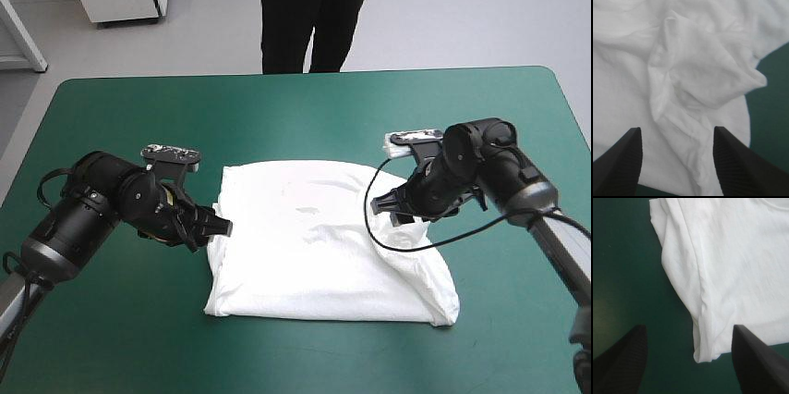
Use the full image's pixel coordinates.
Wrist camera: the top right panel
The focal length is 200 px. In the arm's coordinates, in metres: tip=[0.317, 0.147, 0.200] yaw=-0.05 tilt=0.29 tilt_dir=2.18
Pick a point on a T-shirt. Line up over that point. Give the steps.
T-shirt: pixel (596, 94)
Where the gripper would land: (690, 106)
Error right in the image ~ -0.119 m
Error up in the image ~ 0.005 m
Image right, in the arm's axes = (cos(yaw), sin(yaw)) = (cos(-0.05), sin(-0.05)) = (0.999, -0.050)
Image up, in the arm's axes = (-sin(yaw), cos(yaw)) = (0.050, 0.999)
Move = error right * image right + error up * image up = -0.119 * (0.999, -0.050) + 0.005 * (0.050, 0.999) = (-0.119, 0.011) m
Goal = tip + move = (0.317, 0.147) + (-0.119, 0.011) = (0.198, 0.158) m
Distance to move = sqrt((-0.119)**2 + 0.011**2) = 0.120 m
Lined up to begin with (within 0.02 m)? 0.120 >= 0.02, so no
